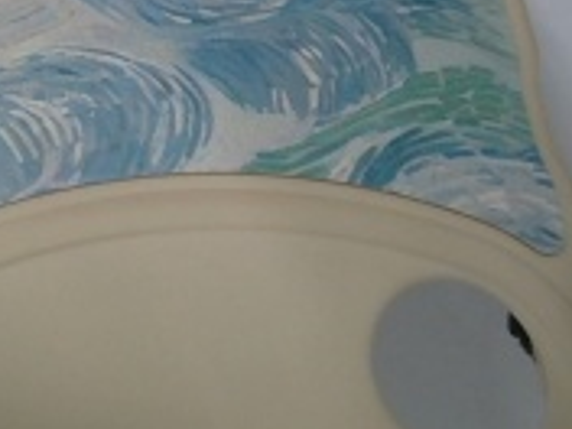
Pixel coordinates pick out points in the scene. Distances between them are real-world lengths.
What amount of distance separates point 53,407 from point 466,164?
1.85 inches

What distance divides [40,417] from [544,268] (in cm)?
5.0

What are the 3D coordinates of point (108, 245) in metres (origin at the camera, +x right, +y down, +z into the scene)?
(-0.017, 0.003, 0.067)

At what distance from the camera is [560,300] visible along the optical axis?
0.075 metres

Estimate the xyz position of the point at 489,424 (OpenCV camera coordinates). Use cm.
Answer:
(1.8, 1.9, 7.2)

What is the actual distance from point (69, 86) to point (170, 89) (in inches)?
0.42

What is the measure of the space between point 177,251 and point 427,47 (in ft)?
0.116

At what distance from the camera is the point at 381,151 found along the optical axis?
2.94 inches

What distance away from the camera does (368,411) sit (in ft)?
0.226

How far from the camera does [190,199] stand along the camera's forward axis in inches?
2.75

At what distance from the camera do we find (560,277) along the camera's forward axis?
0.247ft

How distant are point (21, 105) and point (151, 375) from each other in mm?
30

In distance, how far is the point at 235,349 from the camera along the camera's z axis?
67 millimetres

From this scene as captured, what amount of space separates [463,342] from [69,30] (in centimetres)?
5.1

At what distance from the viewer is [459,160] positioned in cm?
7.6

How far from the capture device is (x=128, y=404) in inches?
2.54

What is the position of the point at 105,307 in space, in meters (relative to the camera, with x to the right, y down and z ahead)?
(-0.017, 0.009, 0.066)

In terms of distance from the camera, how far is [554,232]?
3.01 inches
